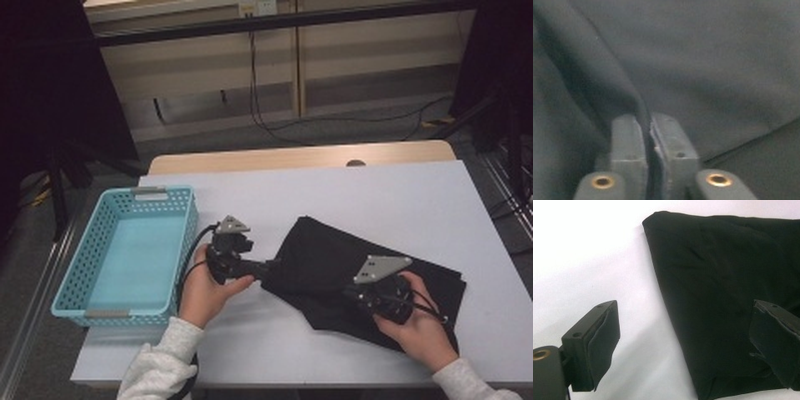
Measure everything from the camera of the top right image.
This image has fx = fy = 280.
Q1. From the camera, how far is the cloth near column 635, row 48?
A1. It's roughly 14.7 cm from the lens.

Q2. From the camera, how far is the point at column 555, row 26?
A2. It's roughly 13.7 cm from the lens.

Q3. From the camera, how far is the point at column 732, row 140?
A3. It's roughly 12.8 cm from the lens.

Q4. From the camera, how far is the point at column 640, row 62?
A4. It's roughly 14.3 cm from the lens.

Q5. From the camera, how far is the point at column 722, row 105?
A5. It's roughly 13.8 cm from the lens.

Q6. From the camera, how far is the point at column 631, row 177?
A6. It's roughly 7.4 cm from the lens.

